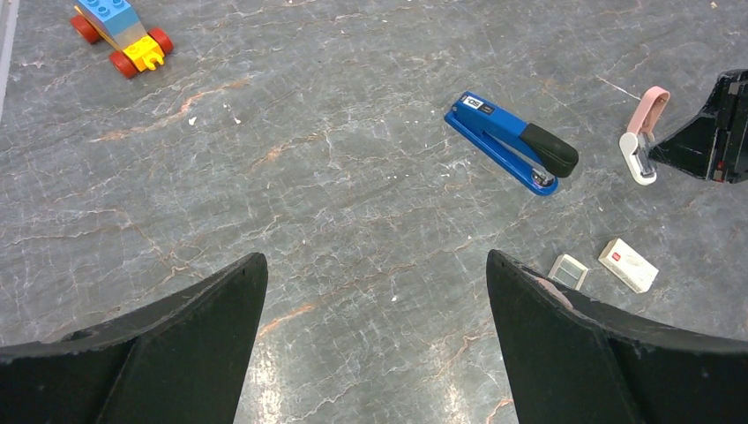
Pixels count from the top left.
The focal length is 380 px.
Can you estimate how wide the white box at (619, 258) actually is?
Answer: 3.4 centimetres
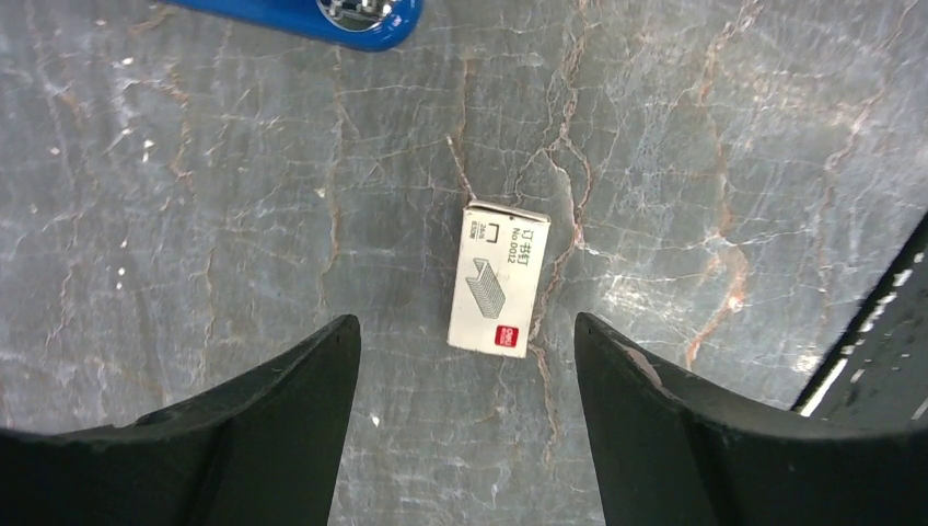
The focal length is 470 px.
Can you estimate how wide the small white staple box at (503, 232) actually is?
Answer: 3.0 centimetres
